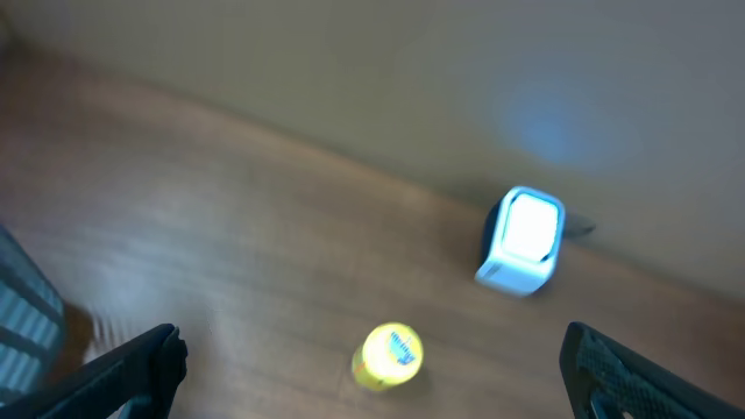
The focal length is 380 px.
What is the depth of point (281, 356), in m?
0.43
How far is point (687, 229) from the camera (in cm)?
55.5
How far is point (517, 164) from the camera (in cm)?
54.7
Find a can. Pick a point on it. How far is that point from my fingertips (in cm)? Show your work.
Where the fingertips would meet: at (369, 344), depth ~ 9.5 cm
Can: at (387, 360), depth ~ 35.6 cm
Ahead = object depth - fingertip depth = 35.6 - 9.5 = 26.1 cm
Right of the fingertips ~ 1.4 cm
Down from the fingertips ~ 10.8 cm
Distance = sqrt(ahead**2 + right**2 + down**2) = sqrt(26.1**2 + 1.4**2 + 10.8**2) = 28.3 cm
